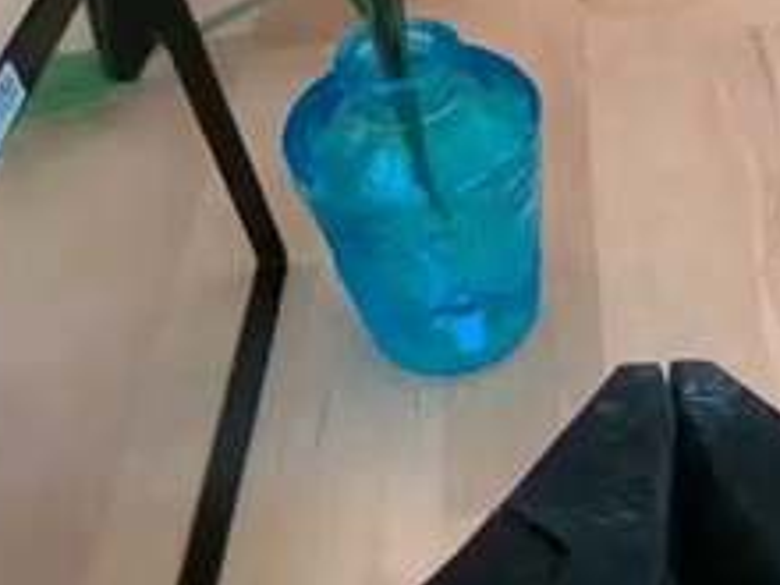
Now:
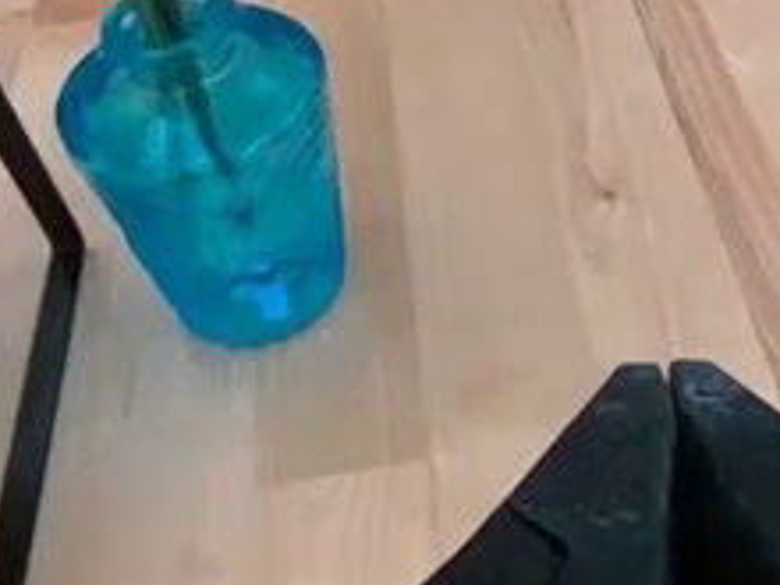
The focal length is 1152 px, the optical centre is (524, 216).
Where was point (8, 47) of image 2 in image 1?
[230, 66]
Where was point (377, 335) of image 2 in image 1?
[566, 375]
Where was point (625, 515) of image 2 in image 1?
on the gripper
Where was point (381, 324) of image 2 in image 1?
[570, 365]
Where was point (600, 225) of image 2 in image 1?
out of view
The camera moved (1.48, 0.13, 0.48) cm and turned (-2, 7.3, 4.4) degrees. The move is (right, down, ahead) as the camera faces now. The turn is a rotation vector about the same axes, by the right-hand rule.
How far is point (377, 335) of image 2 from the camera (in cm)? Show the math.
Match in image 1: (566, 375)
Lens distortion: small
Corrected for the turn = (566, 375) rotated by (2, -7.3, -4.4) degrees = (430, 337)
Parallax in x = 430 - 377 = 53 px
Pixels from centre = 430 - 524 = -94 px
Depth = (focal length * move right - pixels from centre * move ahead) / parallax = (1152 * 1.48 - (-94) * 0.48) / 53 = (1704.96 - (-45.12)) / 53 = 1750.08 / 53 = 33.0 cm
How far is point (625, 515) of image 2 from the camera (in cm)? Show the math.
Match in image 1: it moves with the camera, so can't triangulate
Depth ≈ 7.3 cm
